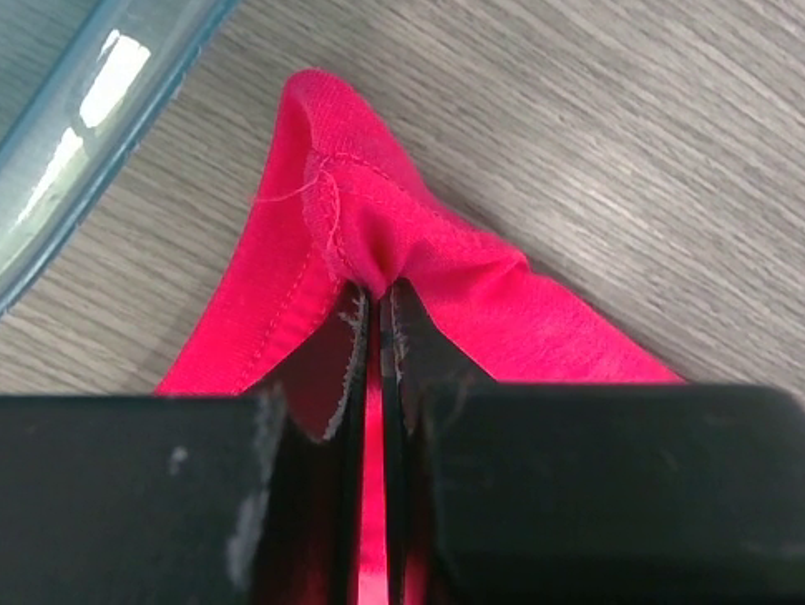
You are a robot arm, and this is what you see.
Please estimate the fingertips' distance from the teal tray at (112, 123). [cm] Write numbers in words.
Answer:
Nine centimetres
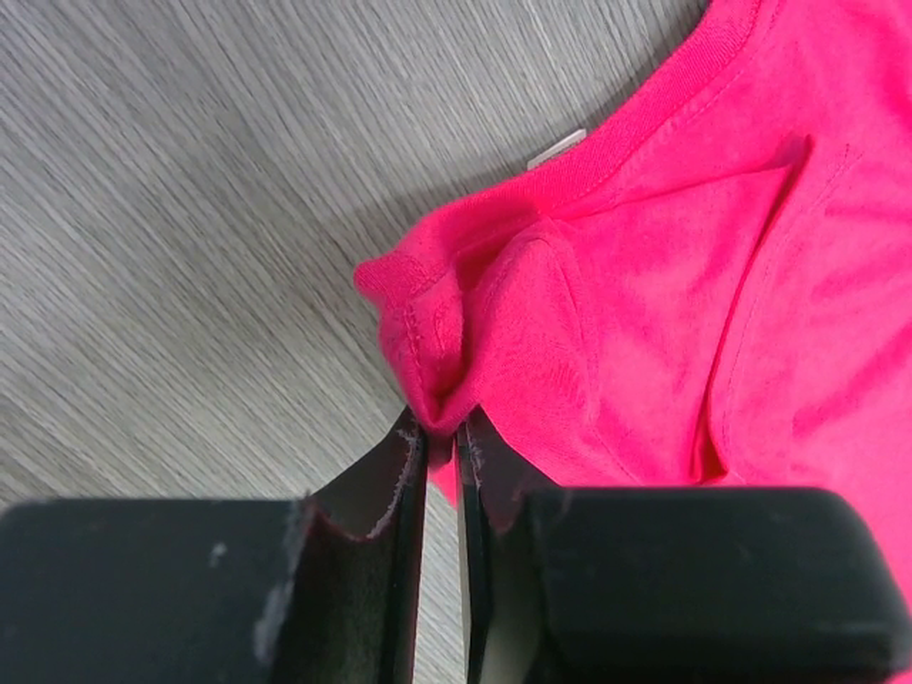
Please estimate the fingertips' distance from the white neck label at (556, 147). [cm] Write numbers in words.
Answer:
Eleven centimetres
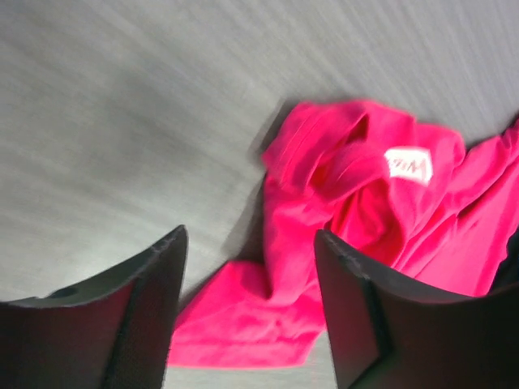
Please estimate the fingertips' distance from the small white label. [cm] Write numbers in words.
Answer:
Thirteen centimetres
